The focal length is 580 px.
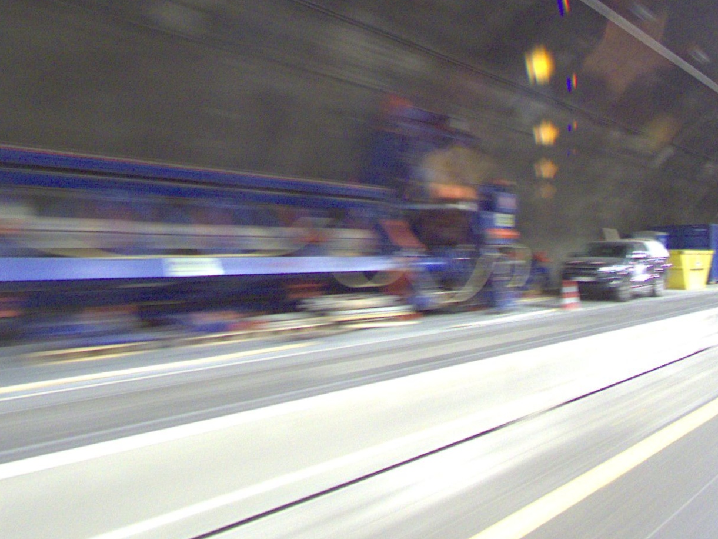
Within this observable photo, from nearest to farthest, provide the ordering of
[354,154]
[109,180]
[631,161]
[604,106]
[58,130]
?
[109,180], [58,130], [354,154], [604,106], [631,161]

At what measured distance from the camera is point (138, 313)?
939 cm

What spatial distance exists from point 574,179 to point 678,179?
10.4 metres

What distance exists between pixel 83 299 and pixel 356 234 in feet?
18.4

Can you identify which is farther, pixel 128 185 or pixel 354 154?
pixel 354 154

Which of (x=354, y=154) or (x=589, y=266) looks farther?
(x=589, y=266)

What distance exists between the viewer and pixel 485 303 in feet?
52.3

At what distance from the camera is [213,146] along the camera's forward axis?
11.4 m

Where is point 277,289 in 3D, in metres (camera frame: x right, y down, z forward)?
(-1.64, 0.39, 11.56)

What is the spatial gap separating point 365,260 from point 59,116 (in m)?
6.10

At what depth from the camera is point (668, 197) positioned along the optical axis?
3124 cm

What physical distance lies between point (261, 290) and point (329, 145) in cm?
411

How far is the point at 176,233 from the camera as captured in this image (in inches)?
350

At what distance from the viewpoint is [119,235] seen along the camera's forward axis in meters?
8.16

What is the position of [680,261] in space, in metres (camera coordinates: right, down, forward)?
(12.29, -0.34, 24.62)

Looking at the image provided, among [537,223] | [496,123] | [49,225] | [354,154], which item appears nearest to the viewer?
[49,225]

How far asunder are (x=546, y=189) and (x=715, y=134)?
36.4 ft

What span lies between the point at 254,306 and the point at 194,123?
3.61 meters

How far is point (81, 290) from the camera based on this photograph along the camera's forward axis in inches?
330

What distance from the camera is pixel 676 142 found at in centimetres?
2636

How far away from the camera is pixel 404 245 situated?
12.2 metres

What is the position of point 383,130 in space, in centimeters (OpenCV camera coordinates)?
(55, -307, 1357)
